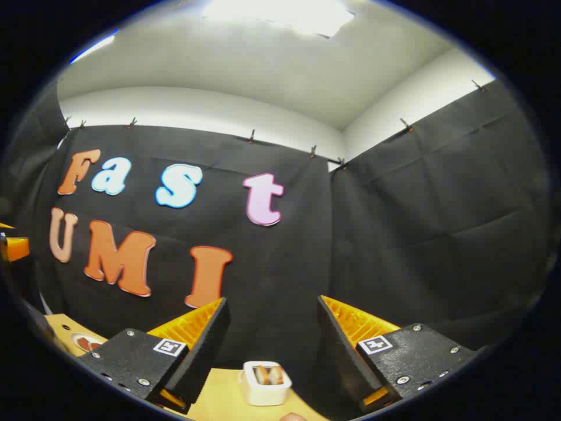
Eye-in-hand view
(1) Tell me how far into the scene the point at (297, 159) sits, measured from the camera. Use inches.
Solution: around 44.8 inches
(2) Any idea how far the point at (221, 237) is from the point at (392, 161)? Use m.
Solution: around 0.918 meters
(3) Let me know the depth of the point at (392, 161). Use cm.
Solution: around 78.7 centimeters
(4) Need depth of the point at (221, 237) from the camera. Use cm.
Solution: around 76.7 centimeters
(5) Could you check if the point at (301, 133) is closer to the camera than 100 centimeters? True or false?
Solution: false
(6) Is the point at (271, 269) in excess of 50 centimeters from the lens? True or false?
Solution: true
